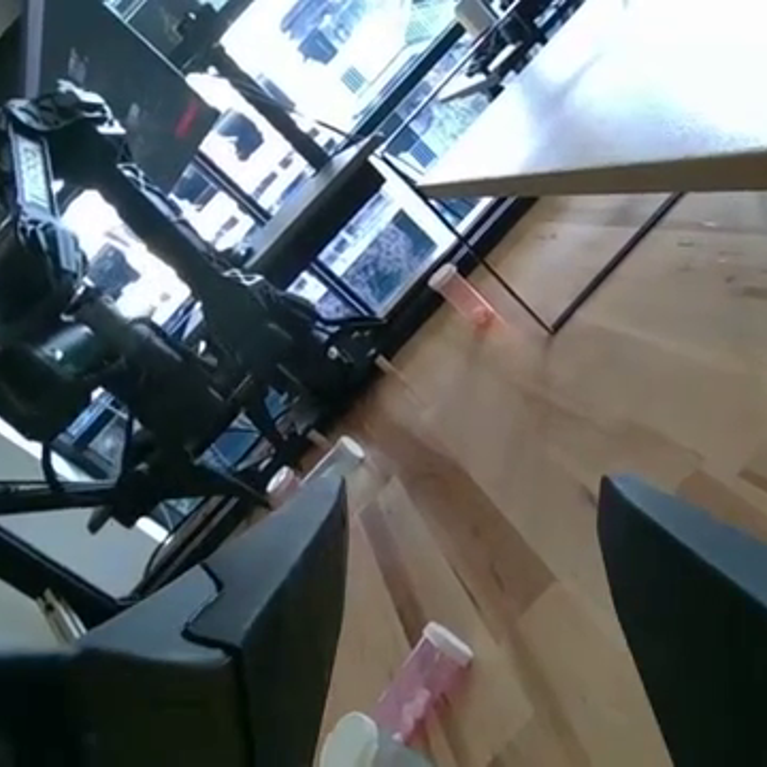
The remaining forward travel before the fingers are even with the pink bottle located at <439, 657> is 17 centimeters.
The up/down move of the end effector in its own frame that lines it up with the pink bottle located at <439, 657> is 19 centimeters down.
